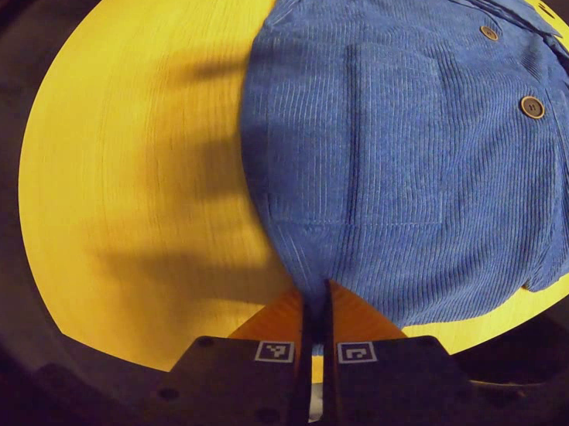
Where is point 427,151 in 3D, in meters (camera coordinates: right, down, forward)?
(0.080, -0.039, 0.119)

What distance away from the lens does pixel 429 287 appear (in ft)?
0.412

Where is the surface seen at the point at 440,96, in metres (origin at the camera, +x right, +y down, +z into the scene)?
(0.094, -0.081, 0.113)

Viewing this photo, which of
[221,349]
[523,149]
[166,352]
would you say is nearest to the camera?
[221,349]

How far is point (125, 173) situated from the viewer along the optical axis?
0.497ft

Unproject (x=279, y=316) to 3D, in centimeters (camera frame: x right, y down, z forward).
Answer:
(-0.4, 5.0, 9.6)

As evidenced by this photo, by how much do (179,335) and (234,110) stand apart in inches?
7.24

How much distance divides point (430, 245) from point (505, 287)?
83mm

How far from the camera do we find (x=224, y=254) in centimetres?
14.5

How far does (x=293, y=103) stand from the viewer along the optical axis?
0.401 feet

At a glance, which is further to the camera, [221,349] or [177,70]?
[177,70]

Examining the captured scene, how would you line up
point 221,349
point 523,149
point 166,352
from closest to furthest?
point 221,349
point 523,149
point 166,352

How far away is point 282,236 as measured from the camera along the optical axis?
0.129 m

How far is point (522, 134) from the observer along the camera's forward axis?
0.350 feet

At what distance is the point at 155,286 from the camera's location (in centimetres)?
15.3

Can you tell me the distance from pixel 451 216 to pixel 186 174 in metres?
0.164

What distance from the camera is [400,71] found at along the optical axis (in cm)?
11.3

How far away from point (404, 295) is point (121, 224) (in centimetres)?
19.7

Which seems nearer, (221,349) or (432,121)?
(221,349)

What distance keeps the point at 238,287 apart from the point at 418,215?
0.117 meters

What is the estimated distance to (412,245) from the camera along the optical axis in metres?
0.126

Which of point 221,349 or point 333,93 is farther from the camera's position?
point 333,93

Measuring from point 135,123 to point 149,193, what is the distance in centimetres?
6.3
